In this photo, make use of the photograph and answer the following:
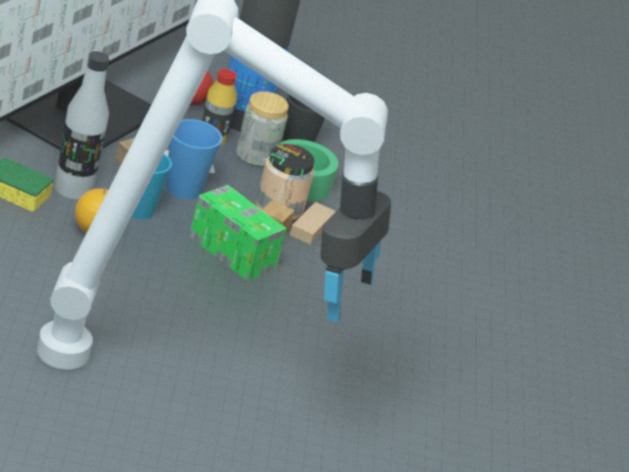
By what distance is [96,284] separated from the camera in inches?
98.78

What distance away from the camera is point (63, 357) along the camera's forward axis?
2521mm

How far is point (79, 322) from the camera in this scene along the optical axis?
2.51 meters

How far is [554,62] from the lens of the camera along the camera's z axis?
3.59 meters

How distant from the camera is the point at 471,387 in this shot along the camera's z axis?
2.71 metres

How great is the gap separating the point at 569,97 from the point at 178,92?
1344mm

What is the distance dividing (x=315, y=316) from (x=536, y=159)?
0.68m

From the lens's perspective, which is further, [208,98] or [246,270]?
[208,98]

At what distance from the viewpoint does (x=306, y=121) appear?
10.101ft

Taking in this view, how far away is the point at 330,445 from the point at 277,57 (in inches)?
21.92

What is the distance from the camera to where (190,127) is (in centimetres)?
293.3

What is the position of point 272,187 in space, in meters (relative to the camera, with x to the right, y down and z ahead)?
(-0.063, -0.074, 2.910)

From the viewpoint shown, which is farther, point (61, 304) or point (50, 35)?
point (50, 35)

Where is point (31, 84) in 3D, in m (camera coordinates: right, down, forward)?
(-0.424, -0.228, 2.876)

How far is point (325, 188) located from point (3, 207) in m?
0.52

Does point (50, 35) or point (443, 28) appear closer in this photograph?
point (50, 35)

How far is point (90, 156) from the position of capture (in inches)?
111.39
